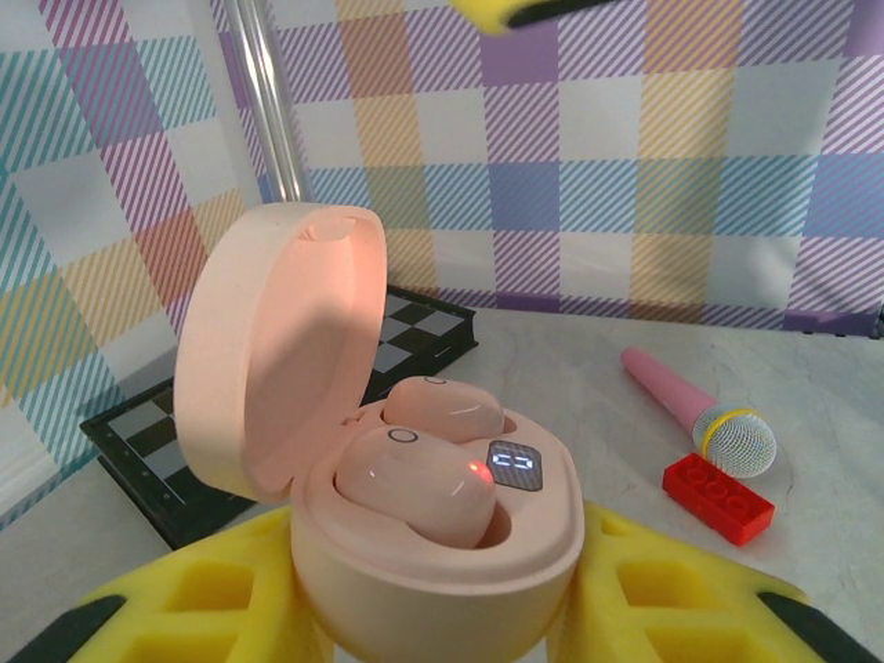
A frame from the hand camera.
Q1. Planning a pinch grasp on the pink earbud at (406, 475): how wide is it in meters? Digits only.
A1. 0.011

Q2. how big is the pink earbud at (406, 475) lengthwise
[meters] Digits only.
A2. 0.020

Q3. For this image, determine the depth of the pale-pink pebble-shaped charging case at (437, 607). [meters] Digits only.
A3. 0.057

